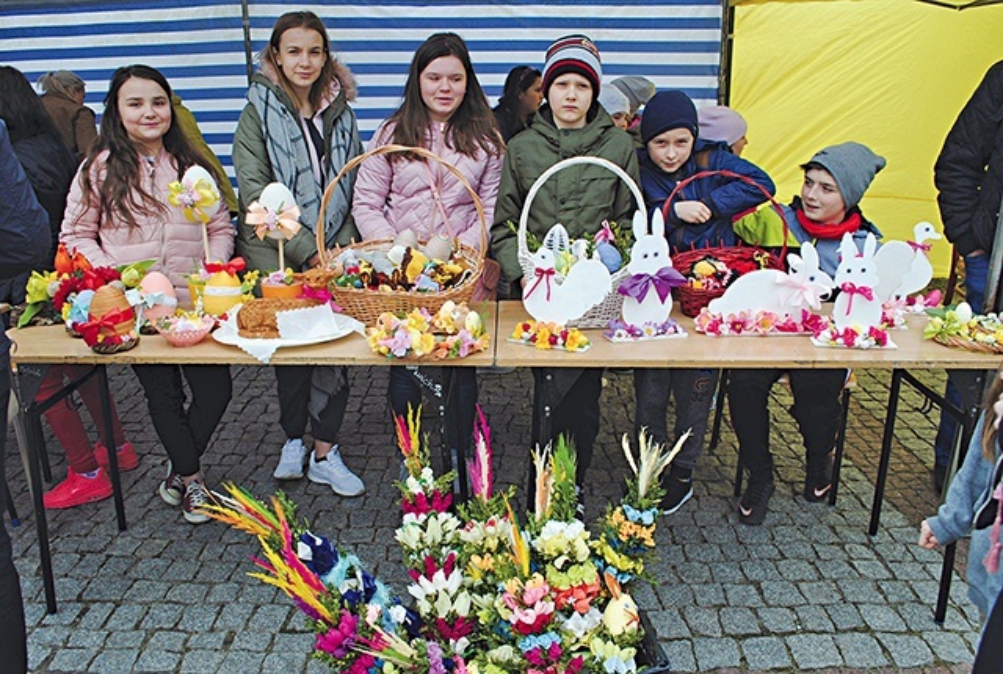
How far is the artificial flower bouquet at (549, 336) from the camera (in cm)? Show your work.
Endpoints: (512, 333), (590, 343)
Actual span: about 26.9 cm
Span in pixels = sqrt((590 - 512)^2 + (343 - 333)^2) = 79 px
Focal length: about 770 px
Depth = focal length * actual span / span in pixels = 770 * 26.9 / 79 = 262.2 cm
